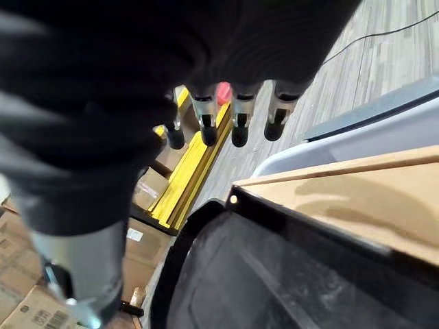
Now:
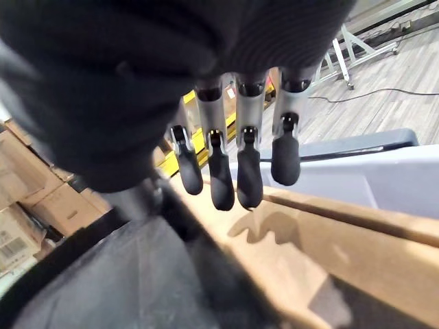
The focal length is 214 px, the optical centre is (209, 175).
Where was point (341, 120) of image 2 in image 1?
[330, 83]
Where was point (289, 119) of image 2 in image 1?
moved
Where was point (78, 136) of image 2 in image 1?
on the gripper
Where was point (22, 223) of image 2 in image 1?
hidden
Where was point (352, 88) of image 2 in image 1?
hidden
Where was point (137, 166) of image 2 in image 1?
on the gripper
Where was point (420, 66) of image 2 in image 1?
[380, 6]
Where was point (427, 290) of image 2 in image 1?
out of view
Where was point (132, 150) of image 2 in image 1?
on the gripper
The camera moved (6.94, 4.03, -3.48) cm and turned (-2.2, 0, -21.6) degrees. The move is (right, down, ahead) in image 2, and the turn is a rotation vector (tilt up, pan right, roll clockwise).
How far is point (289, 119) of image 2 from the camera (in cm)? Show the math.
Same point in image 1: it moved, so can't triangulate
Estimated depth ≈ 11.0 cm
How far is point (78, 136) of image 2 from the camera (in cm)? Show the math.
Same point in image 1: it moves with the camera, so can't triangulate
Estimated depth ≈ 6.1 cm
